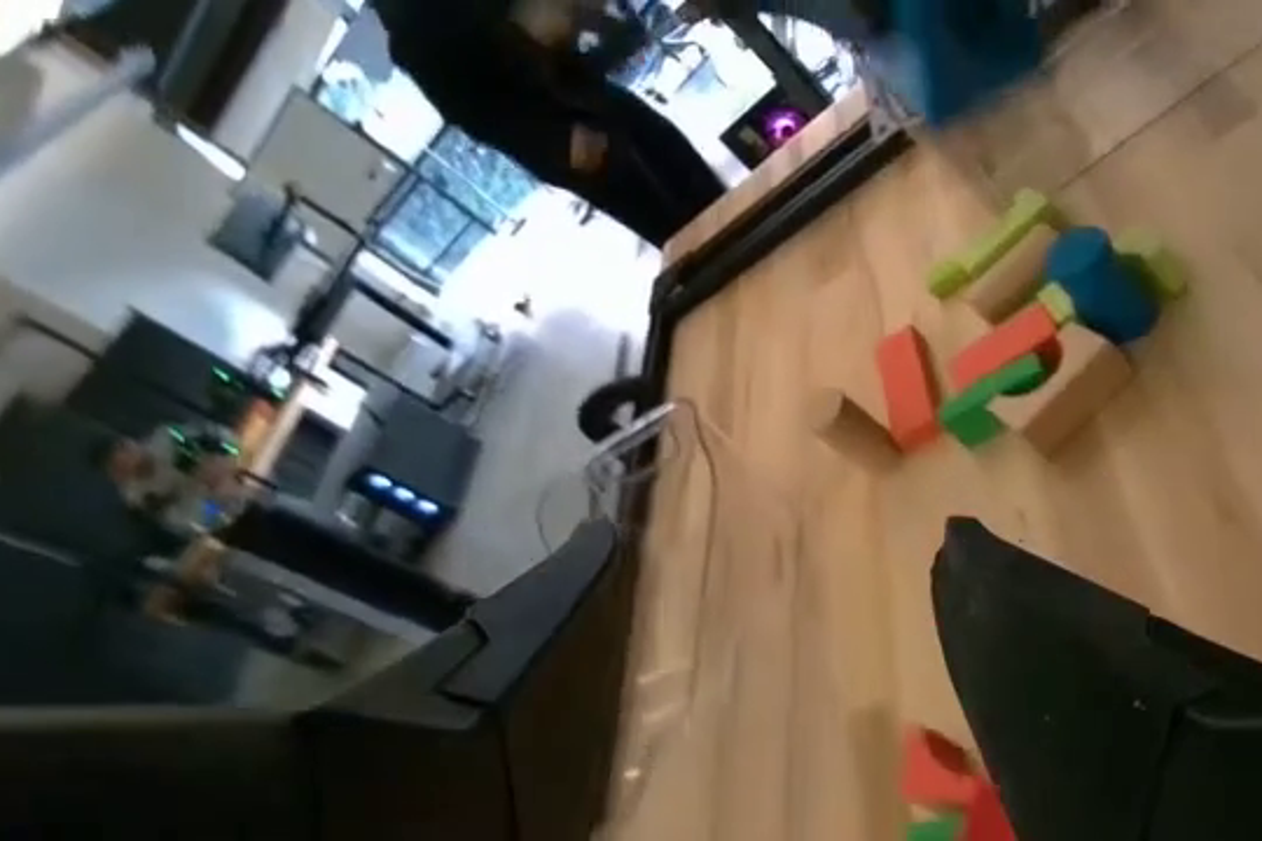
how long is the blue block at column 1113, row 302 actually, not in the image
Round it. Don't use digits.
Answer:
Seven centimetres
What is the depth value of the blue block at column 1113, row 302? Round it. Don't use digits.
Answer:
Thirty-seven centimetres
